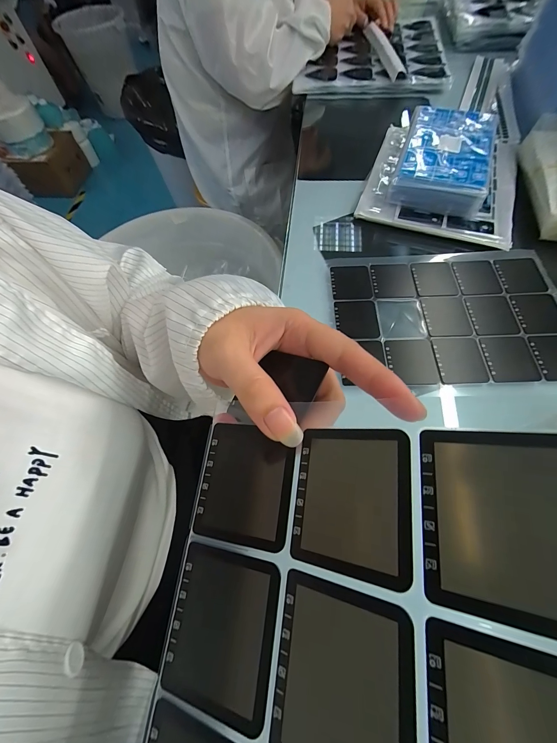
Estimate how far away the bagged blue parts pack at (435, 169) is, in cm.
43.6
